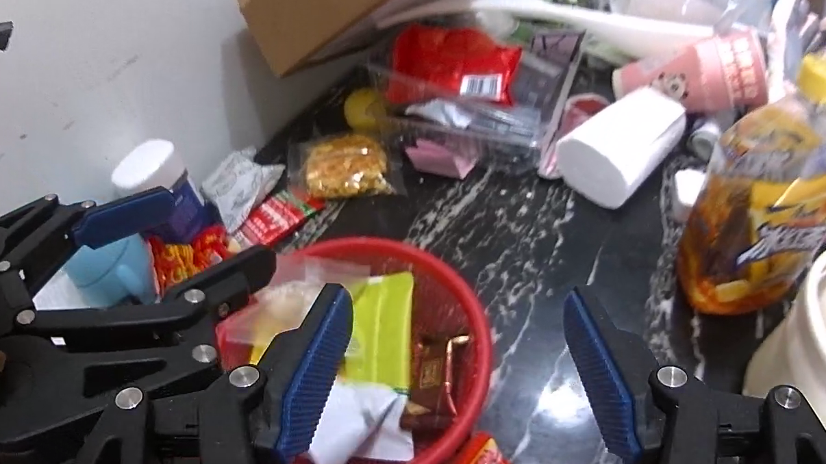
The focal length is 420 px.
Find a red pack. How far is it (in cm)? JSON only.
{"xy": [453, 61], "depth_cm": 43.5}
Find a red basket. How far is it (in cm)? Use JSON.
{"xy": [446, 305], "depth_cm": 26.3}
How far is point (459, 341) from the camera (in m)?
0.243
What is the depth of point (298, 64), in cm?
38.8
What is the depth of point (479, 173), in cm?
42.1
